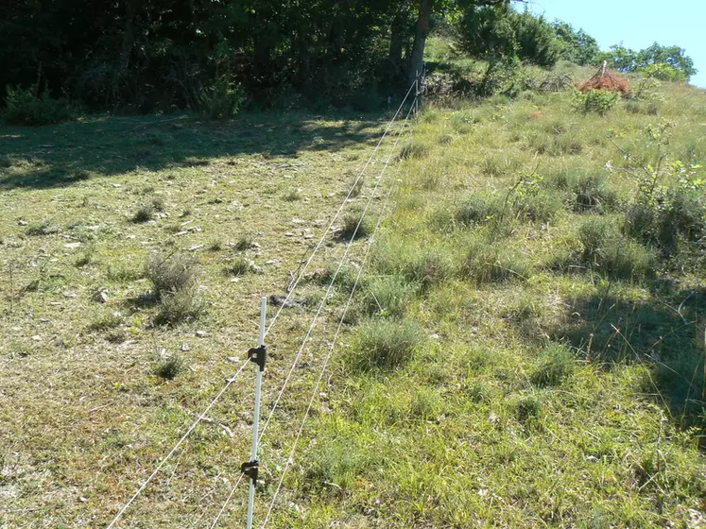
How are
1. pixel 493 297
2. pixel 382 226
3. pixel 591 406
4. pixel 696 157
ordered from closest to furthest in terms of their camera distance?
pixel 591 406 < pixel 493 297 < pixel 382 226 < pixel 696 157

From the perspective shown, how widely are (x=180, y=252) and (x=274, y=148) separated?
5546 mm

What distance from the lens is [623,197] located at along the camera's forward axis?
285 inches

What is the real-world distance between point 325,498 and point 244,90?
13629 mm

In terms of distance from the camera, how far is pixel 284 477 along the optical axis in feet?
10.6

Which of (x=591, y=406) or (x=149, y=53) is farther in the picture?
(x=149, y=53)

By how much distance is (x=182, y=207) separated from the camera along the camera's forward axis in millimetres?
7730

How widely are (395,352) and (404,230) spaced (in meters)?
2.63

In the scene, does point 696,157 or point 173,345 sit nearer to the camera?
point 173,345

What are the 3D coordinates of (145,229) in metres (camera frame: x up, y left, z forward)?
(0.42, 2.44, 6.90)

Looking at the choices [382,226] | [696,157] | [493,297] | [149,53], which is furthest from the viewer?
[149,53]

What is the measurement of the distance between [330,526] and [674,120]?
12.5 m

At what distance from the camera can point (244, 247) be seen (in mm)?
6305

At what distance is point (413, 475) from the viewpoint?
126 inches

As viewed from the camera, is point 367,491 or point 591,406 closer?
point 367,491

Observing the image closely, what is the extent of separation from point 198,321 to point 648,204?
4881 millimetres

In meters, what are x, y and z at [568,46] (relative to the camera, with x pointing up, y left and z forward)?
(15.04, -14.88, 40.66)

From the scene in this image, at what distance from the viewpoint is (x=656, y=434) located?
352 centimetres

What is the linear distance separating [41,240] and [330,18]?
12905 millimetres

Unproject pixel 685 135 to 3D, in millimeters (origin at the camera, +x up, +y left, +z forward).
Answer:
(2320, -5982, 10586)

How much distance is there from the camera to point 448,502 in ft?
10.1

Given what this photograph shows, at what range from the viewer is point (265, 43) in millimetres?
16328

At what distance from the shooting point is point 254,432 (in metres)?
2.50
